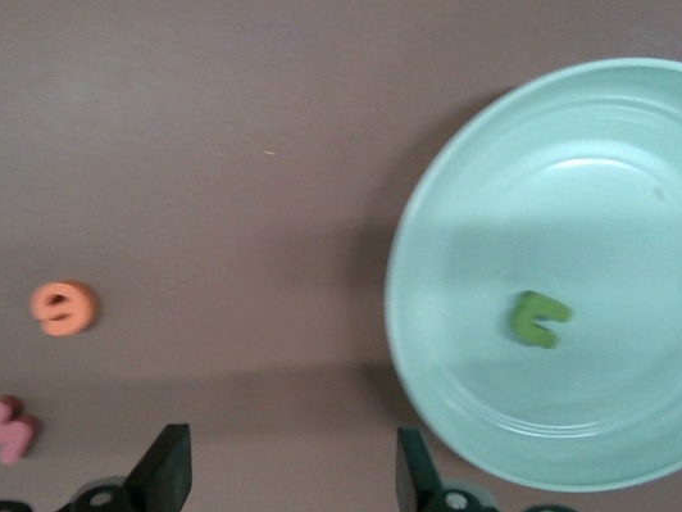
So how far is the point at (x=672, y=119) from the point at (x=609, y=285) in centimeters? 8.0
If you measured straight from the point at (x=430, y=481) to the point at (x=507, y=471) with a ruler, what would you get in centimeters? 14.2
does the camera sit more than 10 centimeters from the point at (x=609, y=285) Yes
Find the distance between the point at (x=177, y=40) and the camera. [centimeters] 21.9
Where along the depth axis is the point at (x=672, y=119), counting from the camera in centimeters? 22.5
